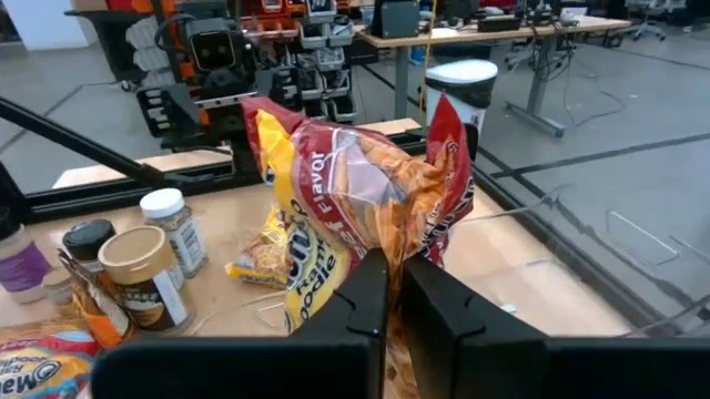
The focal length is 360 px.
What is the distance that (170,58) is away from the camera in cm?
238.4

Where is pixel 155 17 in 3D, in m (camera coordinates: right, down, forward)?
(-1.265, -1.159, 2.238)

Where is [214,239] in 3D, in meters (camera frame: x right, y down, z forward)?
(-0.208, 0.057, 0.524)

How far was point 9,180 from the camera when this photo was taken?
536 mm

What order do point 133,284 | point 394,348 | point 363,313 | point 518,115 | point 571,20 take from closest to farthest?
point 363,313
point 394,348
point 133,284
point 571,20
point 518,115

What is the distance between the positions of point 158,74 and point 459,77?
79.48 inches

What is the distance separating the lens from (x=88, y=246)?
1.202 feet

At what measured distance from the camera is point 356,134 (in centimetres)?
12.2

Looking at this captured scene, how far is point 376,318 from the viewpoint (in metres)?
0.06

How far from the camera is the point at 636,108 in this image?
10.062ft

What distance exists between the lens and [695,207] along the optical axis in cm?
188.8

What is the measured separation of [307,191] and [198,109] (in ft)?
1.21

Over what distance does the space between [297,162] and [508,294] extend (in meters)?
0.38

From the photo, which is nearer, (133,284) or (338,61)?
(133,284)

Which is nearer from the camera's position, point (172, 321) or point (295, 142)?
point (295, 142)

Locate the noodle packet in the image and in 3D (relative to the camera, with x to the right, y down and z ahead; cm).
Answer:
(382, 246), at (0.7, 1.3, 10.0)

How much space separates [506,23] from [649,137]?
4.490 feet

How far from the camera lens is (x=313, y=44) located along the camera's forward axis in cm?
205.0
